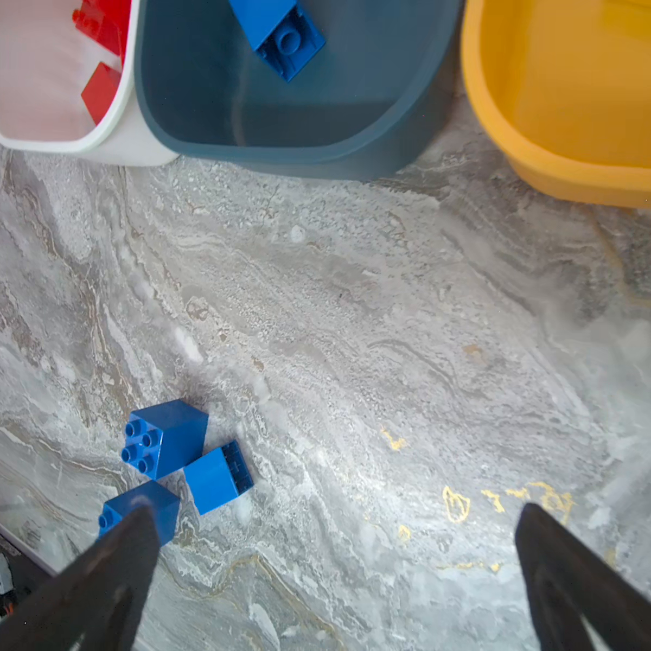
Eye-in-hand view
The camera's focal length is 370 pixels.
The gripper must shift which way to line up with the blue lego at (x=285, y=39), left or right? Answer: I'm going with left.
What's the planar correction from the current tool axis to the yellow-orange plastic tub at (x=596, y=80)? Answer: To center the yellow-orange plastic tub at (x=596, y=80) on the tool axis, the gripper moves 11.5 cm right and 10.2 cm up.
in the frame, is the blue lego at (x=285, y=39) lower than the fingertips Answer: No.
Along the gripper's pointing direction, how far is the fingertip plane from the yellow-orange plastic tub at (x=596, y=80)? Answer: Looks like 12.1 cm.
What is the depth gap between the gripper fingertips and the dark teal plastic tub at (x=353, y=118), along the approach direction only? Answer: The dark teal plastic tub at (x=353, y=118) is 16.9 cm ahead.
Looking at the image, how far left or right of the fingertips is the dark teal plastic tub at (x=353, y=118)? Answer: Should be 1.4 cm right.
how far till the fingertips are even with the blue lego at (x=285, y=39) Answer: Approx. 18.8 cm.
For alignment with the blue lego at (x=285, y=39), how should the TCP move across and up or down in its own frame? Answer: In the end effector's frame, pointing the fingers straight at the blue lego at (x=285, y=39) calls for a shift of 2.4 cm left and 12.6 cm up.
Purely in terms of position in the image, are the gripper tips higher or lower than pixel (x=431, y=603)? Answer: In the image, the gripper tips appear higher than pixel (x=431, y=603).
